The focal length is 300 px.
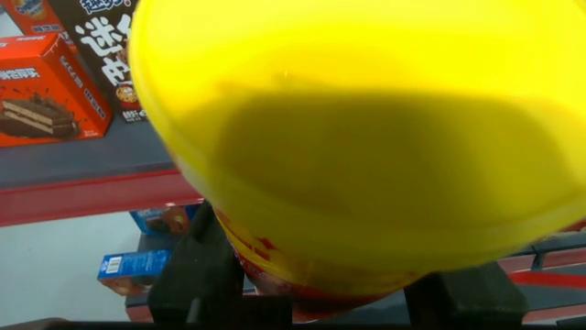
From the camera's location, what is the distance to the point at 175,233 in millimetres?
674

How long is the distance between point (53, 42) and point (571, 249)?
986 mm

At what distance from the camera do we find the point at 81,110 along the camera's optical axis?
0.302m

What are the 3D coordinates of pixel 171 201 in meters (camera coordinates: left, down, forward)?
(0.120, 0.033, 0.303)

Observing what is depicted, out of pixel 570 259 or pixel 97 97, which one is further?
pixel 570 259

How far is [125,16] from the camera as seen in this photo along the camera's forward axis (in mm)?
254

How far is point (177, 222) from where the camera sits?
649 mm

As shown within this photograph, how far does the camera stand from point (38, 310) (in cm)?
87.6

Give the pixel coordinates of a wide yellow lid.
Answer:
(367, 128)

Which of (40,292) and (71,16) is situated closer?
(71,16)

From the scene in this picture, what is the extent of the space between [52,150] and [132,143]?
84 millimetres

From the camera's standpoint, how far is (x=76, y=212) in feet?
0.989

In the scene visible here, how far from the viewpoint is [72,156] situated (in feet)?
1.017

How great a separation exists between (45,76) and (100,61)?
0.046m

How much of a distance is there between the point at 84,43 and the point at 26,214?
0.576 ft

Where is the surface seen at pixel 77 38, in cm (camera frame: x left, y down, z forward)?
(18.8, -11.3, 26.5)

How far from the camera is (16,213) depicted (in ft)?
0.973

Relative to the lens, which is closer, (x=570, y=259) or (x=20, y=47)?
(x=20, y=47)
